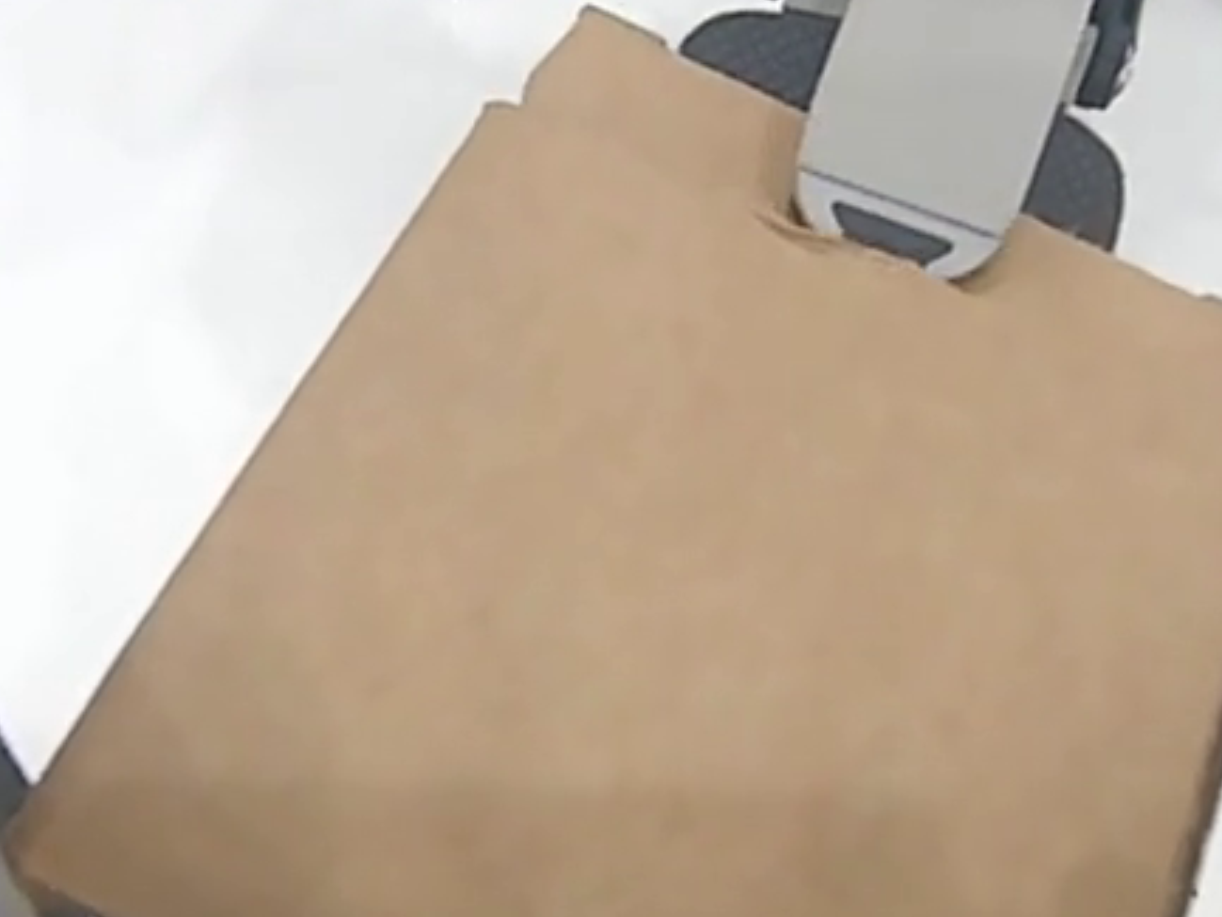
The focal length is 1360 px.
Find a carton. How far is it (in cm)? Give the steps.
Location: (746, 427)
Edges: (278, 419), (1192, 876)
Span in the image = sqrt((1192 - 278)^2 + (876 - 419)^2) = 1022 px
Real span ≈ 8.2 cm
Distance from the camera = focal length * real span / span in the image = 1360 * 8.2 / 1022 = 10.9 cm
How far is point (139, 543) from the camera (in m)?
0.190
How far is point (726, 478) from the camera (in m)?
0.114
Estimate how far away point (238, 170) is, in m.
0.218
